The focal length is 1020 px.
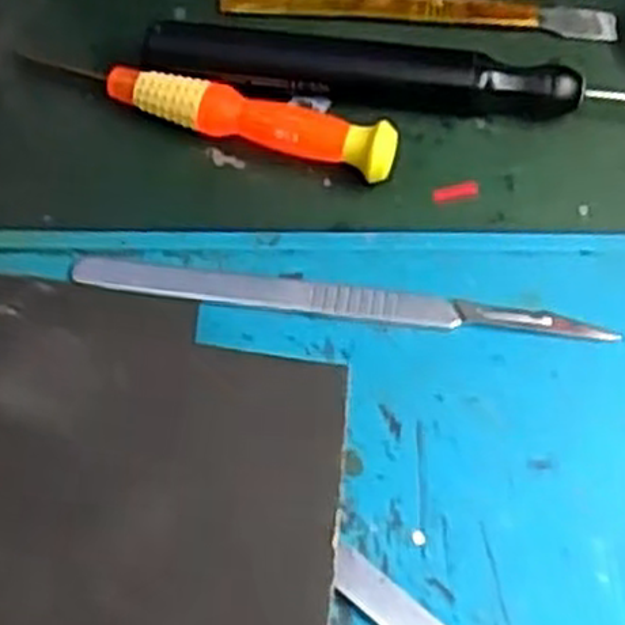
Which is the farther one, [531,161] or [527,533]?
[531,161]

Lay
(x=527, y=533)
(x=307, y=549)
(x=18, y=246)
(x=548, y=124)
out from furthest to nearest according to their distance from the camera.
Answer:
1. (x=548, y=124)
2. (x=18, y=246)
3. (x=527, y=533)
4. (x=307, y=549)

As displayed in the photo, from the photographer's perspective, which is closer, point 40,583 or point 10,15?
point 40,583

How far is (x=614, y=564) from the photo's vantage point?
0.233 metres

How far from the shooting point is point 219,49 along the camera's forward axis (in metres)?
0.285

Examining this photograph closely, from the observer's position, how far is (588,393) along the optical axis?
0.253 metres

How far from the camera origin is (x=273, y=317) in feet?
0.840

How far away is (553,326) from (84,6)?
0.174 m

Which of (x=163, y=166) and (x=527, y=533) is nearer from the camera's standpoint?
(x=527, y=533)

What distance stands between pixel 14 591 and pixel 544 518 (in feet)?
0.383

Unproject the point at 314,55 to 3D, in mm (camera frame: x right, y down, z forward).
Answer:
(1, -73, 286)

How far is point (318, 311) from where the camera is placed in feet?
0.844

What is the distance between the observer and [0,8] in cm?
31.0

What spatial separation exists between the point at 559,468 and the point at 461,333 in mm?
39

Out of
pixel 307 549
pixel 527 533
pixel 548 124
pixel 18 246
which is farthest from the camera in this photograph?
pixel 548 124

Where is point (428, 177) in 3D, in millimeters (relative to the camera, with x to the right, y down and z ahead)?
(32, -38, 284)

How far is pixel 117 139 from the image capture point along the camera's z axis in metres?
0.290

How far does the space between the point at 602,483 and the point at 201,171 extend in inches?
5.19

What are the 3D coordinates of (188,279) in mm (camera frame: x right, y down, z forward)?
(-32, -9, 261)

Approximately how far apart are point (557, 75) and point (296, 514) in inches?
5.87

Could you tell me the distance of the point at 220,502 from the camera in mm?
208

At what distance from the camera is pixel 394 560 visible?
0.230 m

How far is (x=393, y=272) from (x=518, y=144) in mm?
60
